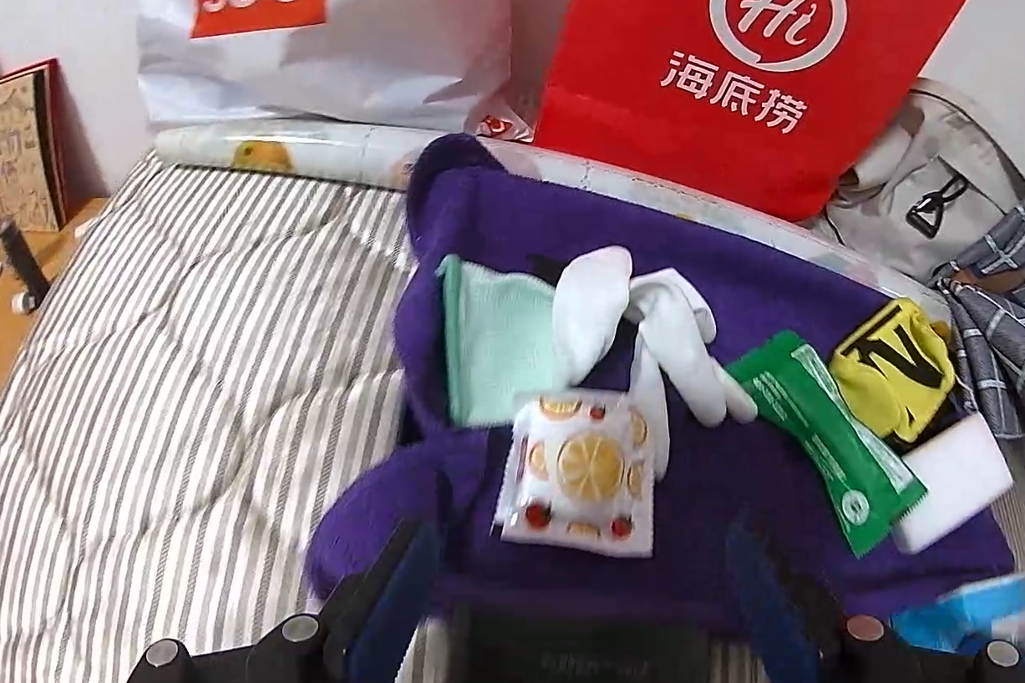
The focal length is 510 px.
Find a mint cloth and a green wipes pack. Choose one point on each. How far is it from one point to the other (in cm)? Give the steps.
Mint cloth: at (491, 348), depth ~ 20.6 cm
Green wipes pack: at (829, 432), depth ~ 24.8 cm
Offset in the image plane ~ 17.2 cm
Depth offset = 24.8 - 20.6 = 4.2 cm
Total distance = sqrt(offset in the image plane**2 + depth offset**2) = sqrt(17.2**2 + 4.2**2) = 17.7 cm
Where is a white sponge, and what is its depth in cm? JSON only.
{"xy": [955, 482], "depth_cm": 22.3}
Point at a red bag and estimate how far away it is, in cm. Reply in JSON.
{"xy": [758, 14], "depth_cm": 22.4}
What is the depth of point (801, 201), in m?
0.344
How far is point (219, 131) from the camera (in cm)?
21.6
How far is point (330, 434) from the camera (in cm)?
19.5
